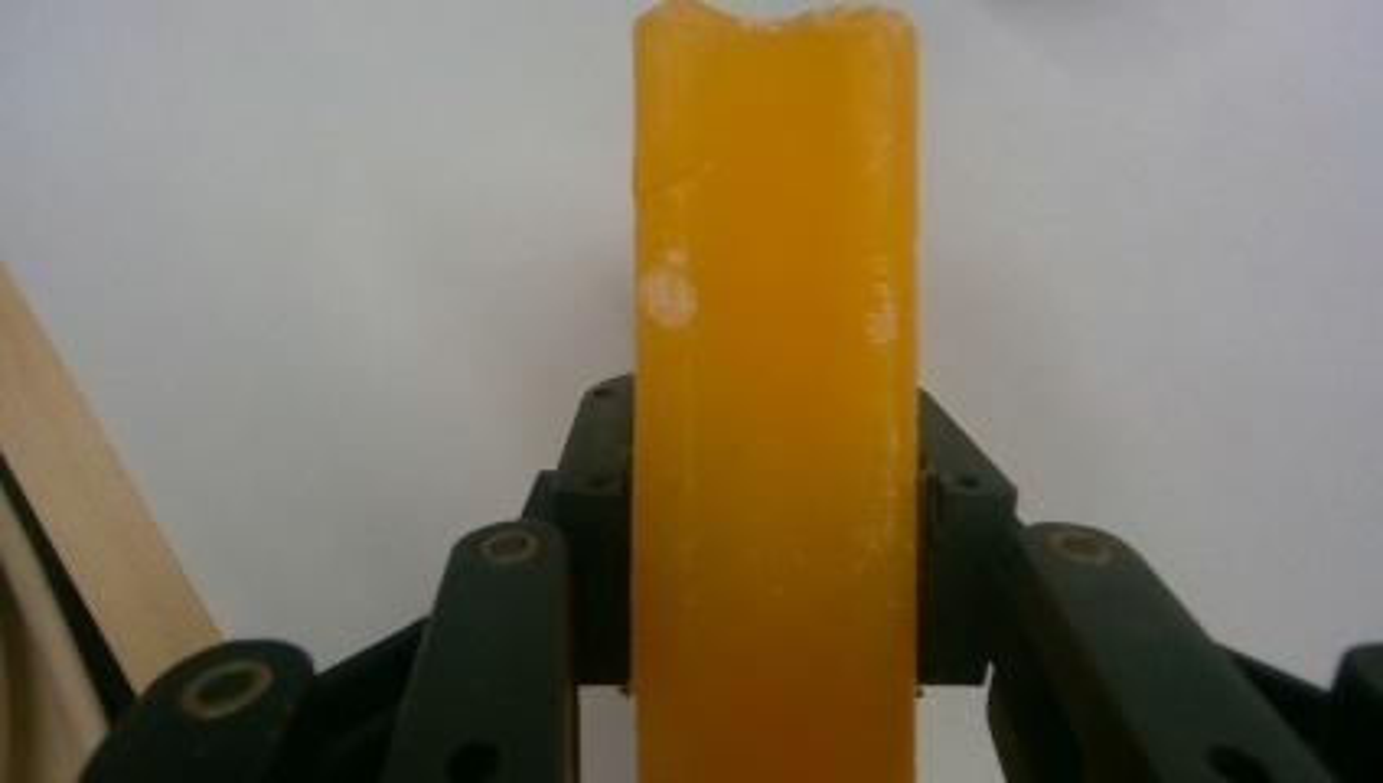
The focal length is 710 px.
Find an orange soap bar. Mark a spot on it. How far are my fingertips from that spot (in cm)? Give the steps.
Where the fingertips would meet: at (746, 432), depth: about 11.2 cm
Orange soap bar: at (774, 154), depth: about 7.6 cm
Ahead = object depth - fingertip depth = 7.6 - 11.2 = -3.6 cm
Right of the fingertips: about 0.0 cm
Down from the fingertips: about -3.2 cm
Straight-line distance = sqrt(ahead^2 + right^2 + down^2) = sqrt((-3.6)^2 + 0.0^2 + (-3.2)^2) = 4.8 cm
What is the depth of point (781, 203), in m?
0.076
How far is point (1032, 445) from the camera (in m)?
0.171
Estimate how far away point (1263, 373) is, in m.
0.176
